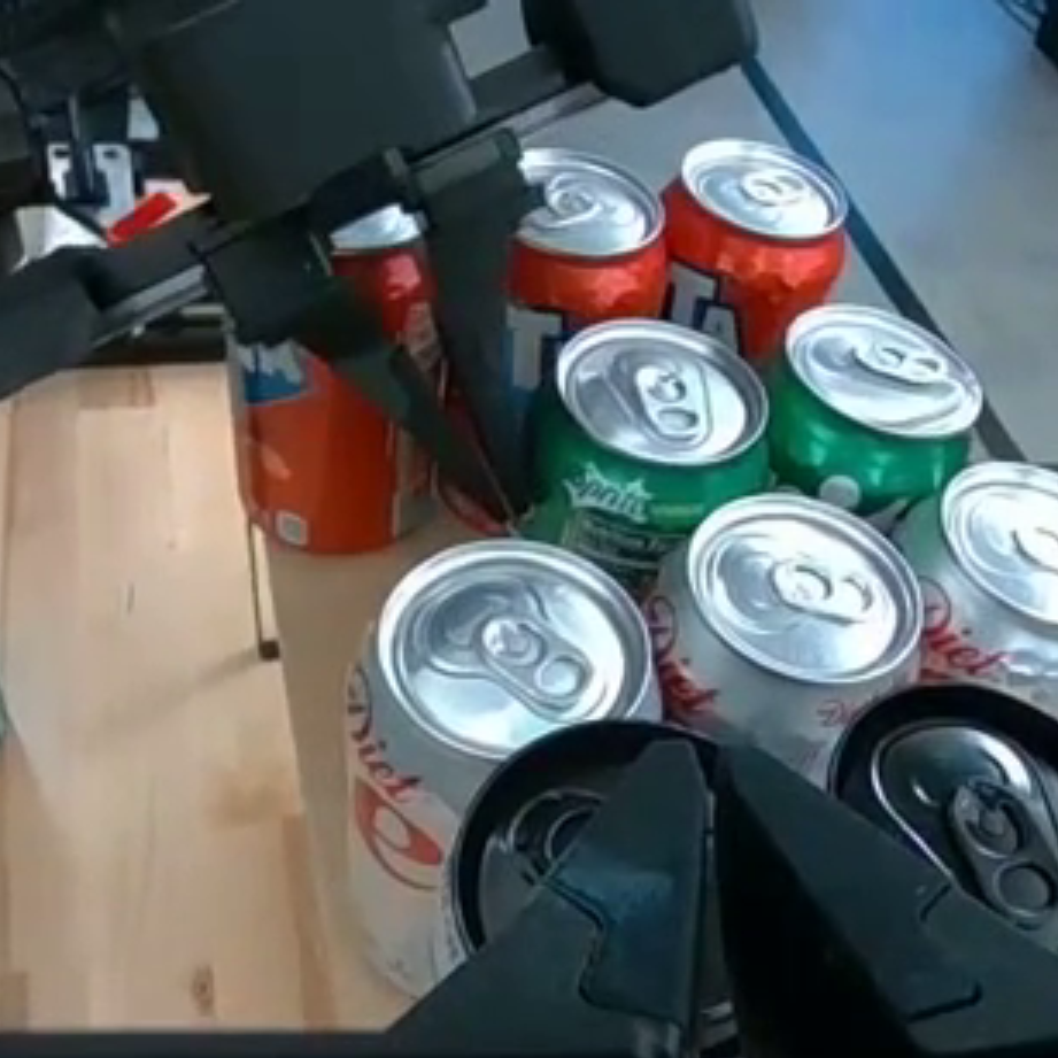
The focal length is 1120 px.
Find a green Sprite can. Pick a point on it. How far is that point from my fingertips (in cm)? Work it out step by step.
Where the fingertips would meet: pixel (732, 802), depth ≈ 10.9 cm
Green Sprite can: pixel (656, 401), depth ≈ 27.7 cm
Forward = object depth − fingertip depth = 27.7 − 10.9 = 16.8 cm
Right of the fingertips ≈ -0.2 cm
Down from the fingertips ≈ -7.1 cm
Total distance = √(forward² + right² + down²) = √(16.8² + (-0.2)² + (-7.1)²) = 18.2 cm
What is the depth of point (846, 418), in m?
0.288
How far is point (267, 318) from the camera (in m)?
0.238
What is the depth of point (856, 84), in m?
2.944
